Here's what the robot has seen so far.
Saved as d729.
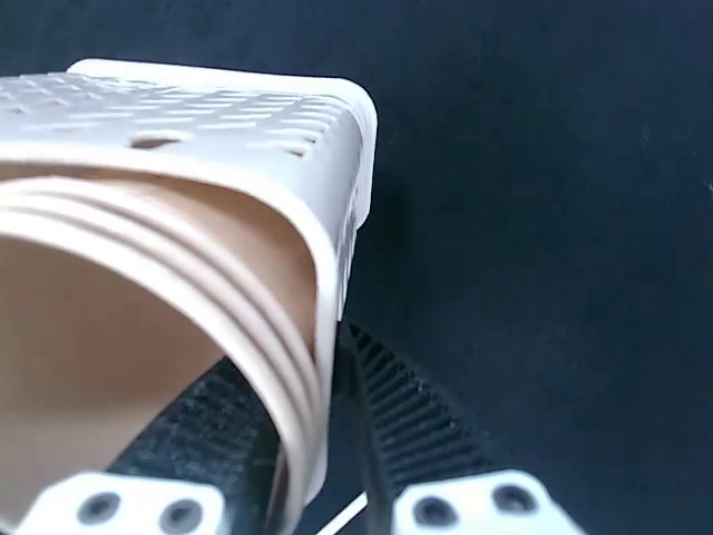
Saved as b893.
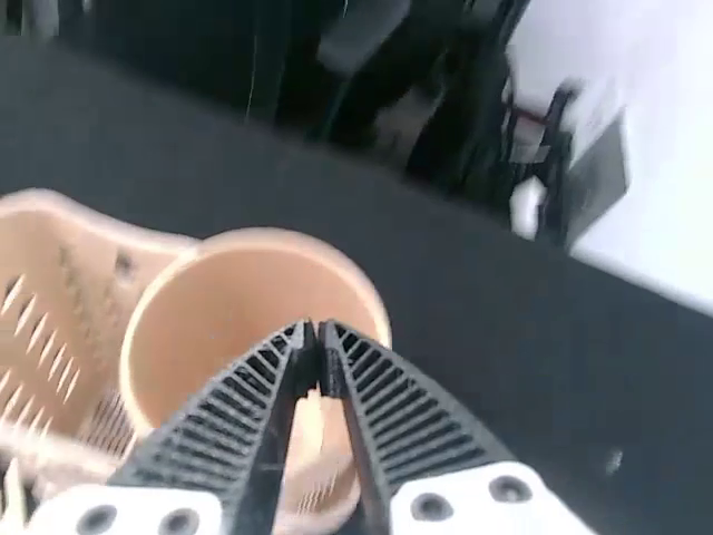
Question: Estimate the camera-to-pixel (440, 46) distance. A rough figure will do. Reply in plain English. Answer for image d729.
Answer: It's roughly 27 centimeters from the lens.

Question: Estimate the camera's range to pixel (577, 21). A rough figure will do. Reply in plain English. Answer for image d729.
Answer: Estimated at 27 centimeters.

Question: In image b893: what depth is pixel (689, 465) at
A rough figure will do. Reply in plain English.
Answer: Estimated at 36 centimeters.

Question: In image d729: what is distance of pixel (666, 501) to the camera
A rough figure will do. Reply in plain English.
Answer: It's roughly 29 centimeters from the lens.

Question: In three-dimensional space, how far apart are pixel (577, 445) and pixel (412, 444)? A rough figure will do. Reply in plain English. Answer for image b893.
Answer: Straight line: 31 centimeters.

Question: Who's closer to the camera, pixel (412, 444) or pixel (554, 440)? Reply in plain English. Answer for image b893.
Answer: Pretty sure it's pixel (412, 444).

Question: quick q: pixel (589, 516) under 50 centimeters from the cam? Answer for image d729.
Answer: Yep

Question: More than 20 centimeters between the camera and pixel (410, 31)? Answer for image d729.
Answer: Yep

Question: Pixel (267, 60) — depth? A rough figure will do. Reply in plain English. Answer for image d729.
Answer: Around 27 centimeters.

